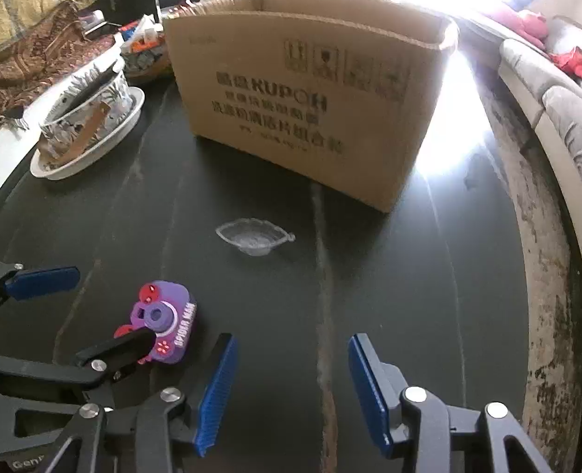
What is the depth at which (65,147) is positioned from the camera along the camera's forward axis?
29.0 centimetres

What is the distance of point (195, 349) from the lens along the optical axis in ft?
0.581

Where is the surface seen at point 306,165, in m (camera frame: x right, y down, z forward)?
(0.013, -0.062, 0.244)

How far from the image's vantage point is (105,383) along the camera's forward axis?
88 millimetres

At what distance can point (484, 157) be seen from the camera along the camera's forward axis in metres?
0.289

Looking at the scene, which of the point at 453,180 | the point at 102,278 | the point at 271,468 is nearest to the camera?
the point at 271,468

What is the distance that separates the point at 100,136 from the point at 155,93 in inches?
5.38

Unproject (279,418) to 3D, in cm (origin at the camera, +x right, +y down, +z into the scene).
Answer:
(-0.8, 11.3, 15.1)

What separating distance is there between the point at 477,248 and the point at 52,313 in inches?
15.55

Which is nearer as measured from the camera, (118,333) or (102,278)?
(118,333)

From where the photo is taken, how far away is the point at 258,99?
21.0 cm

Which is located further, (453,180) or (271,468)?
(453,180)

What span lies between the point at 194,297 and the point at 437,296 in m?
0.183

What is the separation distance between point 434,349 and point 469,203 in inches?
6.18

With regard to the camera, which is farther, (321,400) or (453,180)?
(453,180)

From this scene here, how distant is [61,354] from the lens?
169 millimetres

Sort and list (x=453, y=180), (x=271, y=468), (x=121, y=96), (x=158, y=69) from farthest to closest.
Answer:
(x=158, y=69) → (x=121, y=96) → (x=453, y=180) → (x=271, y=468)

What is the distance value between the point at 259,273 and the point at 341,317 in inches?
2.68

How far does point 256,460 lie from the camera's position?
135 mm

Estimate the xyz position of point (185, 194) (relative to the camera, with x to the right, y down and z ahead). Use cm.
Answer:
(-10.0, -4.1, 25.7)

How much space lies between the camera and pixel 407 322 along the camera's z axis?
184mm

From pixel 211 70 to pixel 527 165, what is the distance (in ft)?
4.236

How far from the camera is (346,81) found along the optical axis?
0.158 metres
